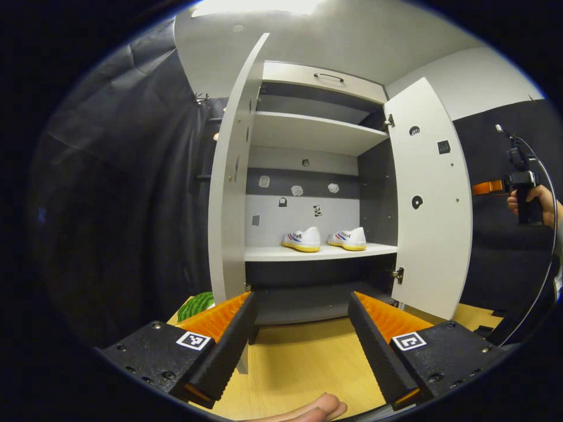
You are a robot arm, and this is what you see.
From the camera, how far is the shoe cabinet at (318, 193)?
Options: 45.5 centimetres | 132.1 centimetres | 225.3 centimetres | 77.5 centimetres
77.5 centimetres
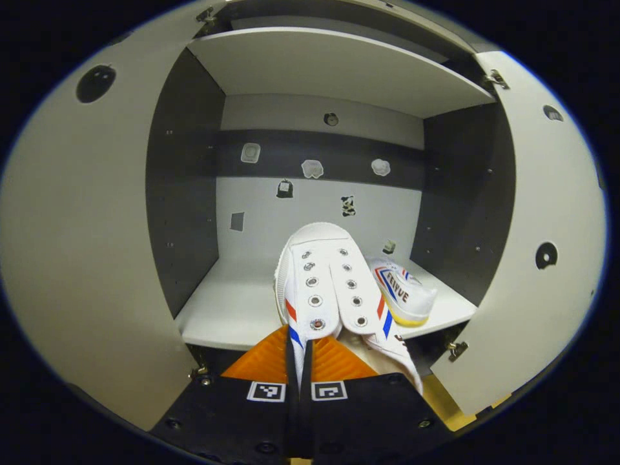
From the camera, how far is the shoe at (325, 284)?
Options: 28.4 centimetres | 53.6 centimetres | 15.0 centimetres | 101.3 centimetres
15.0 centimetres
